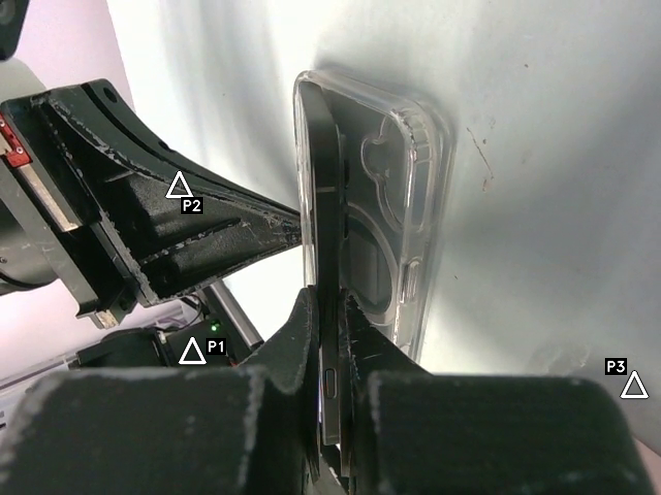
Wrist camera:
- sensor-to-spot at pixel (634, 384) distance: 9.4 cm
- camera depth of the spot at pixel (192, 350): 43.5 cm
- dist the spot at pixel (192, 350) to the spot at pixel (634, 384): 41.6 cm
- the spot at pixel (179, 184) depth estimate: 17.6 cm
